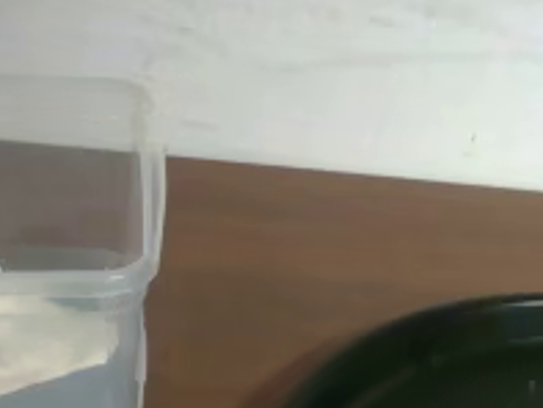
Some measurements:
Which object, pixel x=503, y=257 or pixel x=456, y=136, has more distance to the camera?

pixel x=456, y=136

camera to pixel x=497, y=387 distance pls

41.5 centimeters

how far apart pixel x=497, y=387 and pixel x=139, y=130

20.5 centimeters

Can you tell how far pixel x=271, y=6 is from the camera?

59.3 centimeters

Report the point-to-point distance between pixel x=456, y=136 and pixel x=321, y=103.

9.6 centimeters

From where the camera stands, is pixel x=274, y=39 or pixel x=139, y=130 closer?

pixel x=139, y=130

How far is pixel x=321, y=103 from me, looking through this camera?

61.9 centimeters

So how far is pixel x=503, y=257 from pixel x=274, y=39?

20.4 centimeters

